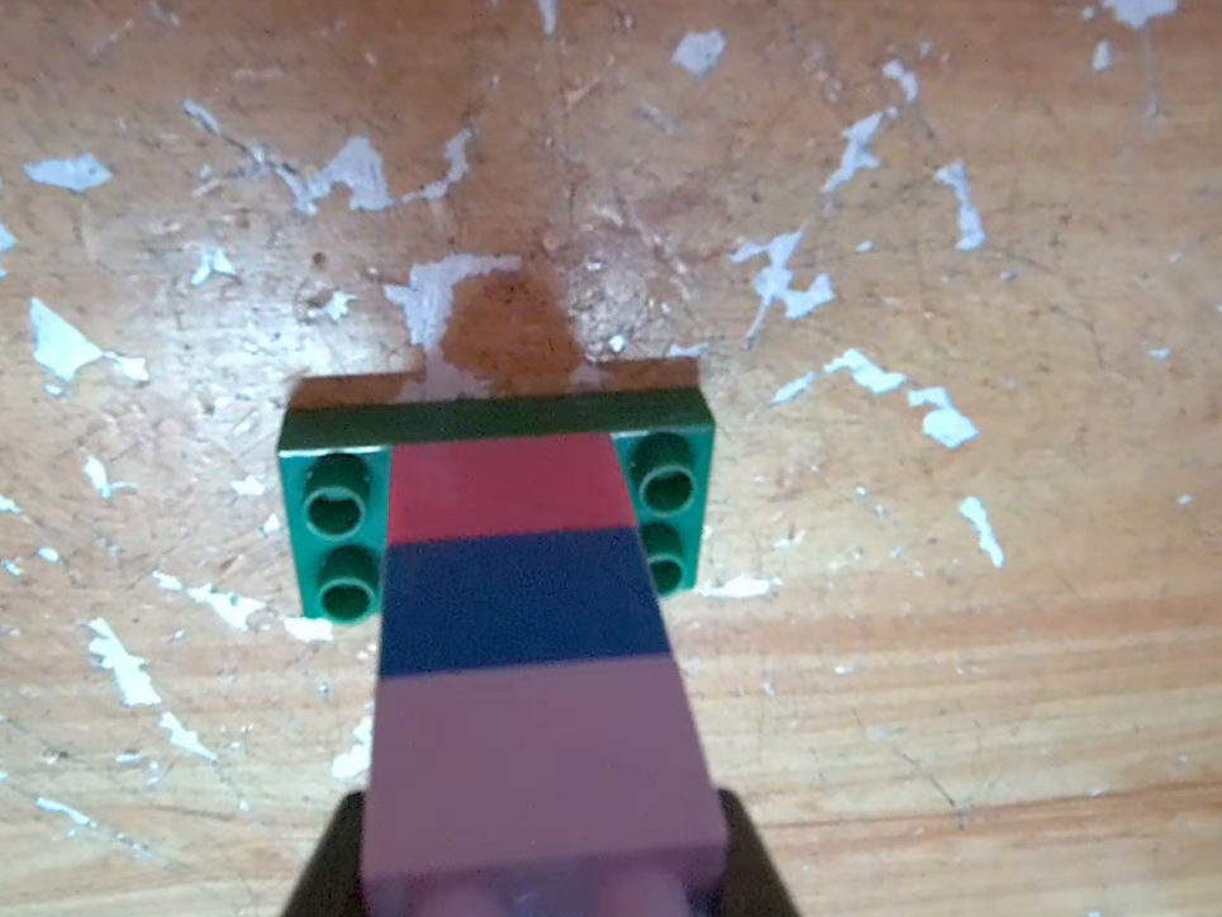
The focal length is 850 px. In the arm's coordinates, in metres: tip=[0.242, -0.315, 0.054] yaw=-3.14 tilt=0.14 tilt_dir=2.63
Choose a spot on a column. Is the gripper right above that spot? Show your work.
Column: pixel (518, 593)
Spot straight below the gripper: (529, 830)
Gap right in the image ~ 0.001 m
Gap up in the image ~ 0.020 m
Image right, in the arm's axes = (cos(yaw), sin(yaw)) = (cos(-3.14), sin(-3.14)) = (-1.000, -0.002)
Image up, in the arm's axes = (-sin(yaw), cos(yaw)) = (0.002, -1.000)
Move = gap right * image right + gap up * image up = 0.001 * (-1.000, -0.002) + 0.020 * (0.002, -1.000) = (-0.001, -0.020) m
New position = tip + move = (0.242, -0.315) + (-0.001, -0.020) = (0.241, -0.335) m
Distance to move = sqrt((-0.001)**2 + (-0.020)**2) = 0.02002 m
Lined up (within 0.02 m)? 0.02002 >= 0.02, so no
